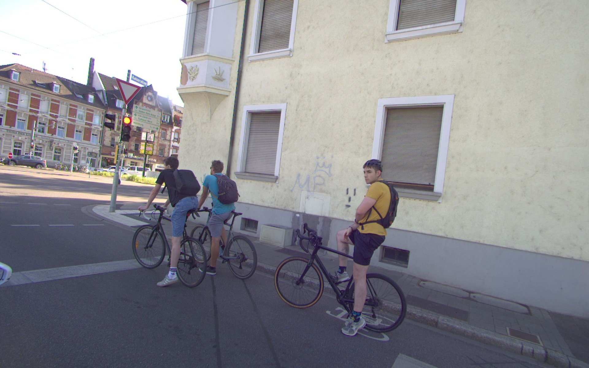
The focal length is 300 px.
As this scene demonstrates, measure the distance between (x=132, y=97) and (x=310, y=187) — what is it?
7.10 metres

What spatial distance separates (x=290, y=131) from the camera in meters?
8.00

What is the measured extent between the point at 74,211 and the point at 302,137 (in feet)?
25.5

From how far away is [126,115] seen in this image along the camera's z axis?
189 ft

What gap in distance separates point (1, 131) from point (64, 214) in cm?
4981

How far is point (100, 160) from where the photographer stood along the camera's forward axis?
54576 mm

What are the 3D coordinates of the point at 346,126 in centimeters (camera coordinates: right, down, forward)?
(120, -151, 719)

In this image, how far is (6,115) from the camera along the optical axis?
4355 cm

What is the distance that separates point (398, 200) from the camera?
347cm

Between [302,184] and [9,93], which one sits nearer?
[302,184]

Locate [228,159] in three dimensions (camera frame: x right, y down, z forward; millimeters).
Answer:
(-2055, -959, 9175)

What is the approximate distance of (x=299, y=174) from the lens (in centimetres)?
779

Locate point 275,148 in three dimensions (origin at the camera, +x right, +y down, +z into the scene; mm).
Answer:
(-550, -1157, 8418)

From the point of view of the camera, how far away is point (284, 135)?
8124 mm

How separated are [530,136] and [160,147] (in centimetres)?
6821

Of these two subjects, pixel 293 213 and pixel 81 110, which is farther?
pixel 81 110

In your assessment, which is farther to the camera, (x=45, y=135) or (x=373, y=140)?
(x=45, y=135)

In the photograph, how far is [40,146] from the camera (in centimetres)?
4739

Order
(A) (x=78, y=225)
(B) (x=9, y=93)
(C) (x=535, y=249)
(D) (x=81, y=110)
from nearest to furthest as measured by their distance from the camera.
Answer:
(C) (x=535, y=249) → (A) (x=78, y=225) → (B) (x=9, y=93) → (D) (x=81, y=110)

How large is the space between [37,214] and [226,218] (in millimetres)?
6701

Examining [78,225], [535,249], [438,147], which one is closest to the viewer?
[535,249]

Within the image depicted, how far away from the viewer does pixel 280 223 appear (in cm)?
797

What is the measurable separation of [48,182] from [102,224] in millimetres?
13862
